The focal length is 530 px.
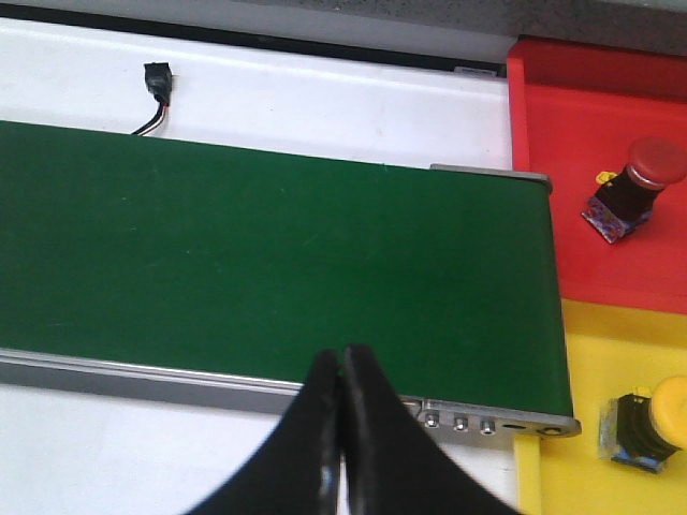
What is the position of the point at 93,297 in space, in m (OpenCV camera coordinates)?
(-0.133, 0.029, 0.289)

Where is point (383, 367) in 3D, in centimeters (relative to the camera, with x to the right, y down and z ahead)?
(2.3, 6.4, 27.6)

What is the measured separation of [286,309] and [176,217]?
0.293 ft

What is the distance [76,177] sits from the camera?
1.073 feet

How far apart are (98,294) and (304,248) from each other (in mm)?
115

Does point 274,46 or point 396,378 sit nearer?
point 396,378

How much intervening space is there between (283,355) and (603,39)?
1.185 feet

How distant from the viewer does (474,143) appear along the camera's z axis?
44.6 centimetres

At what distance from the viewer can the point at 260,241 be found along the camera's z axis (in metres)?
0.311

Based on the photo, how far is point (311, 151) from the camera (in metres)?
0.435

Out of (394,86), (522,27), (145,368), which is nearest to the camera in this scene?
(145,368)

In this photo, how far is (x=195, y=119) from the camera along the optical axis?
447 mm

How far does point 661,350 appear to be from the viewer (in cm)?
35.7

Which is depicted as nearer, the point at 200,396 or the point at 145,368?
the point at 145,368

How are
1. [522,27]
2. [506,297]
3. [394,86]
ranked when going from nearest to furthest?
1. [506,297]
2. [522,27]
3. [394,86]

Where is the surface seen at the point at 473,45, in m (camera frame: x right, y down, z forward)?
(0.119, -0.177, 0.472)

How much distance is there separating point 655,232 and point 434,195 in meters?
0.198

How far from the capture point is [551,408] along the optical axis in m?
0.268

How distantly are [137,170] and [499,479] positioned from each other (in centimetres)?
28.9

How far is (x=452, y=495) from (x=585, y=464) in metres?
0.307

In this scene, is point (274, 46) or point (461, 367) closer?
point (461, 367)

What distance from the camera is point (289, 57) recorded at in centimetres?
49.2

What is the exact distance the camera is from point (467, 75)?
0.489m
